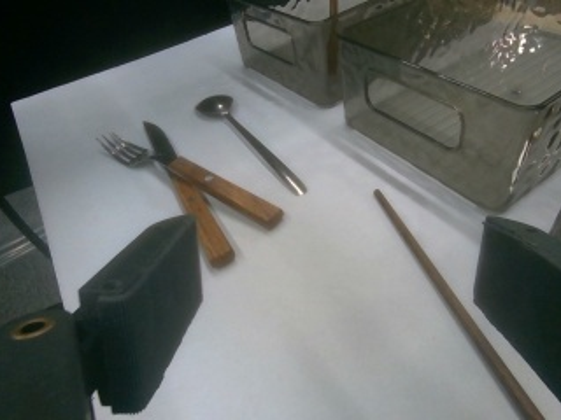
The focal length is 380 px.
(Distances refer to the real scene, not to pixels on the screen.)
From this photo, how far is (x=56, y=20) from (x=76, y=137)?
87.9 cm

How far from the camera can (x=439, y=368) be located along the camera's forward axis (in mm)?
174

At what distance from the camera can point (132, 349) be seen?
66 millimetres

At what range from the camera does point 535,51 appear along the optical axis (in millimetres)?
353

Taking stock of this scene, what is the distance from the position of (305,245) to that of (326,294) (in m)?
0.038

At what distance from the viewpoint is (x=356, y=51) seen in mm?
258

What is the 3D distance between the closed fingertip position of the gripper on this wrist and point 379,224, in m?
0.137

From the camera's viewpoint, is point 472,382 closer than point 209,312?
Yes

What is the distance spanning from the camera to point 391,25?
293 millimetres

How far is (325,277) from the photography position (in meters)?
0.220

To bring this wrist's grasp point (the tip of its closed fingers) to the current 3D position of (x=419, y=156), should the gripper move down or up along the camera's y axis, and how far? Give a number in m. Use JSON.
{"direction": "up", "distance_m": 0.043}

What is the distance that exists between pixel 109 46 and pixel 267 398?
1183 millimetres

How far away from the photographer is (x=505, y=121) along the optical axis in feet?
0.615

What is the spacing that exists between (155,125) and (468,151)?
27.4 centimetres

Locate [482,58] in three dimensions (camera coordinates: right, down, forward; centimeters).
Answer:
(19.8, -14.8, 35.9)

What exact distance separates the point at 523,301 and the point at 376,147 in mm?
228

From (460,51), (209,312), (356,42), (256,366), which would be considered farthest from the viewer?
(460,51)

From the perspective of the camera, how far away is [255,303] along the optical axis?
216 millimetres

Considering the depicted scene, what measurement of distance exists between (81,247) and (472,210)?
0.264 metres

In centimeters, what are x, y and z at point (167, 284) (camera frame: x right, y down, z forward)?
(-2.3, 1.5, 7.9)

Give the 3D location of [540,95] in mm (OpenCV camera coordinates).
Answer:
(217, -96, 303)

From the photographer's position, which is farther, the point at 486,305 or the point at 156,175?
the point at 156,175

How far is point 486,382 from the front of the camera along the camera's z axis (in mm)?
166

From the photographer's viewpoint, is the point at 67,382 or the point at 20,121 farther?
the point at 20,121

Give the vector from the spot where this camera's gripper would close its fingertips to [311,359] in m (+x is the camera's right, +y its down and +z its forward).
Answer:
(0.000, 0.068, 0.076)

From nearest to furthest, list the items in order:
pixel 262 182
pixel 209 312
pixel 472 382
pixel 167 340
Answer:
pixel 167 340
pixel 472 382
pixel 209 312
pixel 262 182

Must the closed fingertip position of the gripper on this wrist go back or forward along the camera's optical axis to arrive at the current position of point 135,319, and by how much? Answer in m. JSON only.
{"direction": "back", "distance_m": 0.045}
